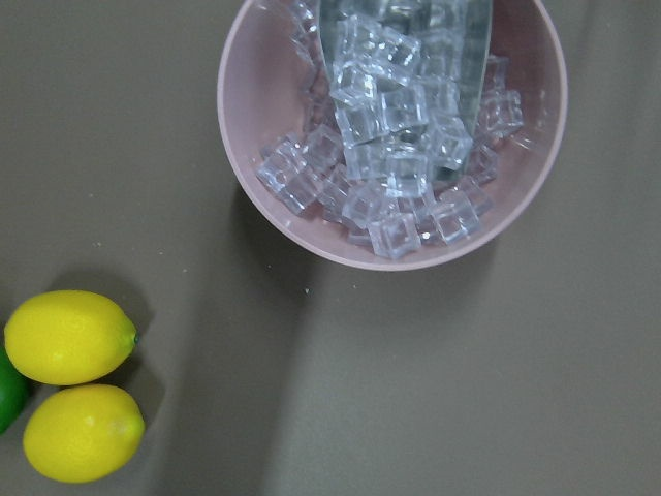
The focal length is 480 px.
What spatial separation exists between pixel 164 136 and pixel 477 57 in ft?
0.786

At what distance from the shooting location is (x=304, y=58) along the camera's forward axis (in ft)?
1.091

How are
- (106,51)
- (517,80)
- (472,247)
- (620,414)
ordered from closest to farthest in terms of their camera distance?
(472,247) → (517,80) → (620,414) → (106,51)

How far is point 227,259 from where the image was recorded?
373 millimetres

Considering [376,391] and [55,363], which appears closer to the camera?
[55,363]

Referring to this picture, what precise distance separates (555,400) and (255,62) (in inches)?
12.66

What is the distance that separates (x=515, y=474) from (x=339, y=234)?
0.227 metres

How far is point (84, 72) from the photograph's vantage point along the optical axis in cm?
38.1

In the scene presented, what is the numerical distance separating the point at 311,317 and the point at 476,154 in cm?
16.9

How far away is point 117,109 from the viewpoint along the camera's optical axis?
0.379m

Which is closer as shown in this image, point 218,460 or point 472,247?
point 472,247

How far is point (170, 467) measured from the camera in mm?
376

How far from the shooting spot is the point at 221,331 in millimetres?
374

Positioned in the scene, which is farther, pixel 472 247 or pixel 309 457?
pixel 309 457

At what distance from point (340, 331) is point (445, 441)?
0.378ft

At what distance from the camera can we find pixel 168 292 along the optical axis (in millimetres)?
376

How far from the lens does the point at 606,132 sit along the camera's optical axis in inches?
14.01

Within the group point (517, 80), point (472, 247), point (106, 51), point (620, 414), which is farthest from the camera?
point (106, 51)

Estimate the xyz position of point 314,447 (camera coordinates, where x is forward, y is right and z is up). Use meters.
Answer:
(0.368, -0.013, -0.155)

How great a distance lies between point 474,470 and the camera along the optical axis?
14.21 inches

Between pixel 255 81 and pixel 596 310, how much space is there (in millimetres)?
295

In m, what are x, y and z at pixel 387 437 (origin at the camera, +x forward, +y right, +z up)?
(0.365, 0.043, -0.146)

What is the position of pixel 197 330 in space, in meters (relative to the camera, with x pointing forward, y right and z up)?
(0.375, -0.105, -0.066)
